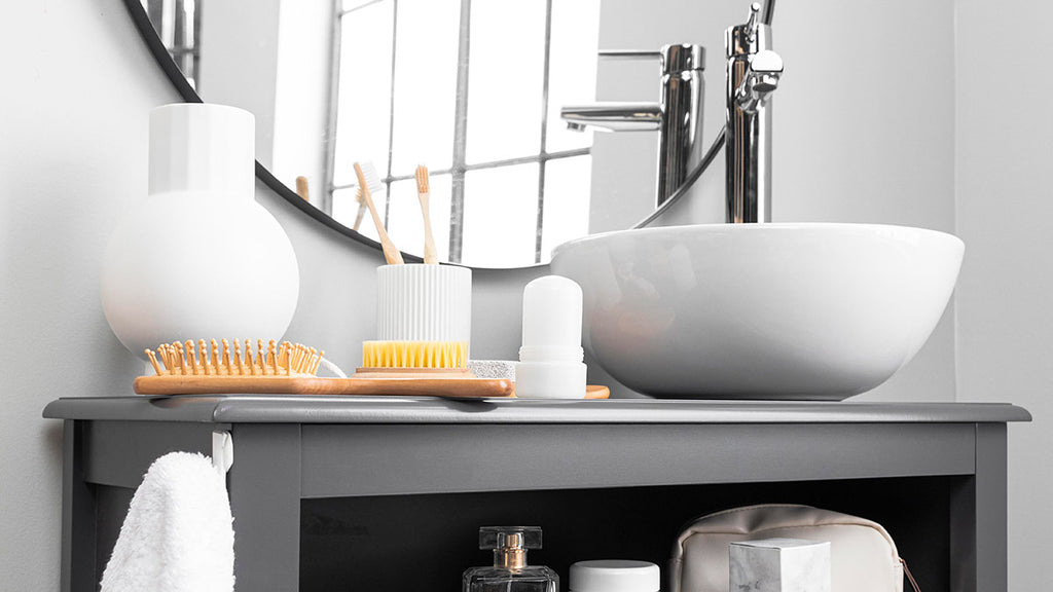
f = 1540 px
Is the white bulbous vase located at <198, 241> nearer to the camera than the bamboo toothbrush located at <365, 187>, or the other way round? the white bulbous vase
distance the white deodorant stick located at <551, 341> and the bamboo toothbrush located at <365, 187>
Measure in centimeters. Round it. about 30 centimeters
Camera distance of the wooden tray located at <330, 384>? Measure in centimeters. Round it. about 117 centimeters
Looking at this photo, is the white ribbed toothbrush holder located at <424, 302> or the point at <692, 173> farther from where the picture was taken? the point at <692, 173>
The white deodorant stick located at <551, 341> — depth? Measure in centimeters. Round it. about 136 centimeters
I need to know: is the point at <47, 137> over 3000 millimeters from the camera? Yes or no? no
